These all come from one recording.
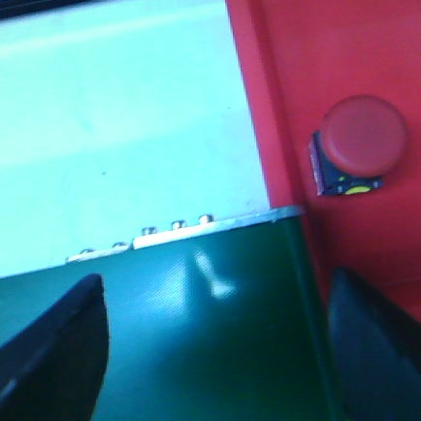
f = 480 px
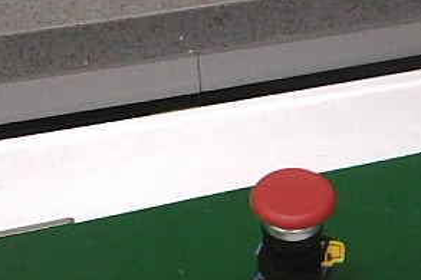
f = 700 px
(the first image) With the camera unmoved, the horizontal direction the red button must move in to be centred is left.
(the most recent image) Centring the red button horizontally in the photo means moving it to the left.
